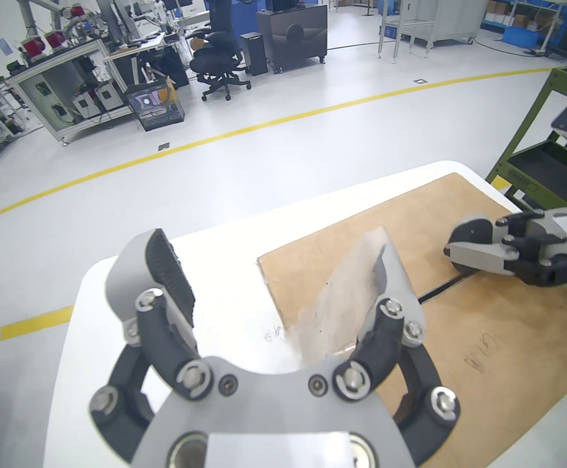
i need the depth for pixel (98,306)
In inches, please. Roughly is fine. ~17 inches.
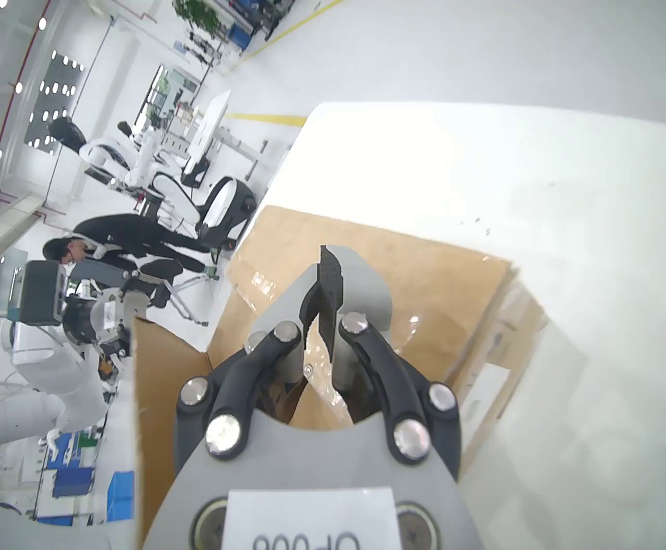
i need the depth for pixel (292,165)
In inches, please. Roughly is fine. ~28 inches.
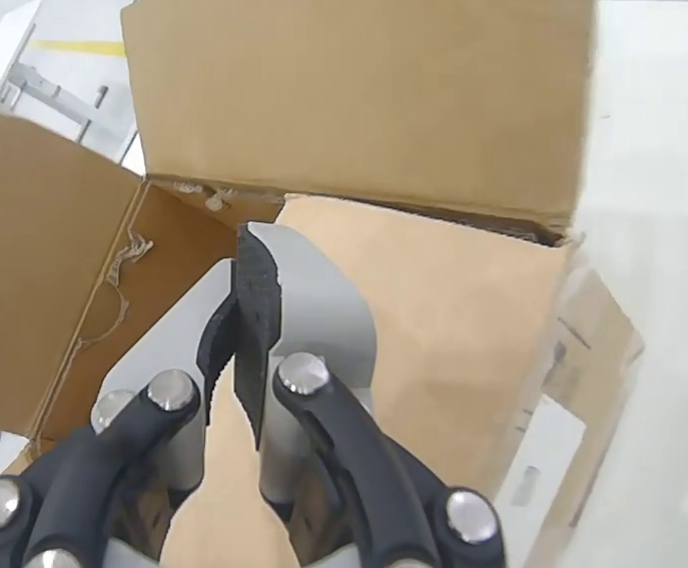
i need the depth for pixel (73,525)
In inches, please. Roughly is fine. ~2 inches.
